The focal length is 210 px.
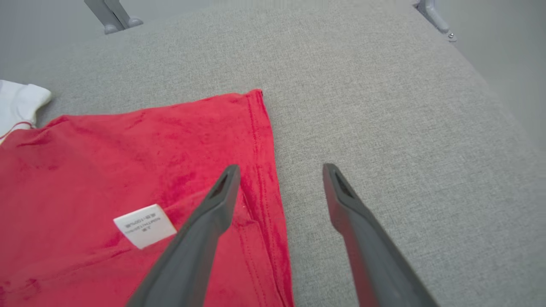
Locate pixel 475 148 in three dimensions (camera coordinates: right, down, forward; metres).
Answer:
(0.182, -0.004, 0.184)

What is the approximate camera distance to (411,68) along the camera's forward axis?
0.741 ft

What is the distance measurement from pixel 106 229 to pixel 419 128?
281 millimetres

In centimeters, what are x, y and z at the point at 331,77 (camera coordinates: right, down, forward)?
(6.2, -7.9, 22.3)

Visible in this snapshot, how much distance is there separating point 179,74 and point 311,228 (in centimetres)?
21.4

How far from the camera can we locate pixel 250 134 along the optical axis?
0.186m

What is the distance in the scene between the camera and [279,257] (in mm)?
149

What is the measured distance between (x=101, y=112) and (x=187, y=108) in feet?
0.345

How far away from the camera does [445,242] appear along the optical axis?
156 millimetres

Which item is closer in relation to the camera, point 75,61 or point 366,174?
point 366,174

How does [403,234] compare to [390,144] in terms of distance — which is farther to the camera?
[390,144]

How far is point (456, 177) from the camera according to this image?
0.174m

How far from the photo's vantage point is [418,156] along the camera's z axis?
0.598 feet

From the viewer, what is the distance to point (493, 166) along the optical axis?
0.176 meters

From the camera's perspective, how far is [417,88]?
0.699 feet

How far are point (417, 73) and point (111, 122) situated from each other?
31.0 cm

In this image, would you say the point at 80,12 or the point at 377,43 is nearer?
the point at 377,43
